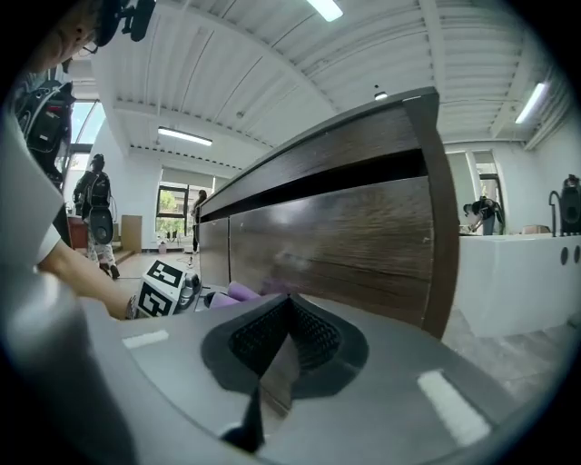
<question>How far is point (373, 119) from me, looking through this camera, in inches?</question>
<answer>about 3.9 in</answer>
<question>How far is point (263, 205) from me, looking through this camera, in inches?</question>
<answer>about 9.4 in</answer>
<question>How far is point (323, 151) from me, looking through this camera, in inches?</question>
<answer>about 5.5 in</answer>
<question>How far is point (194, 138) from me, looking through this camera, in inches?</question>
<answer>about 89.8 in</answer>
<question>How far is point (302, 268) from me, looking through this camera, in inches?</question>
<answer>about 6.3 in</answer>
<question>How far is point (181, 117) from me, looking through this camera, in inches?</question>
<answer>about 73.0 in</answer>
